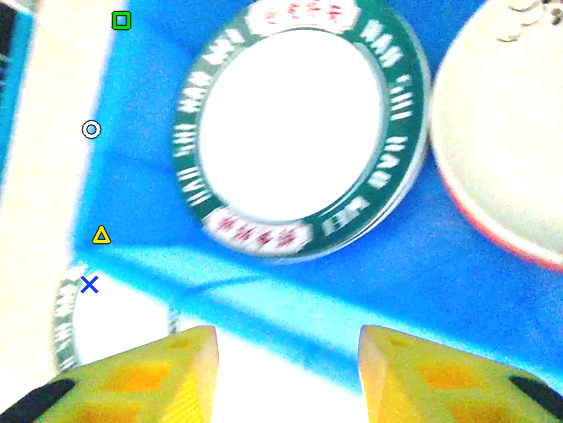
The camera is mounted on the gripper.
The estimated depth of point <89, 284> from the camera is 34.9 cm.
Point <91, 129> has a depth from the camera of 22.6 cm.
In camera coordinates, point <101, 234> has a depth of 22.9 cm.
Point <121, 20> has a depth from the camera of 22.1 cm.
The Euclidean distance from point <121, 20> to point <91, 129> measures 7.3 cm.
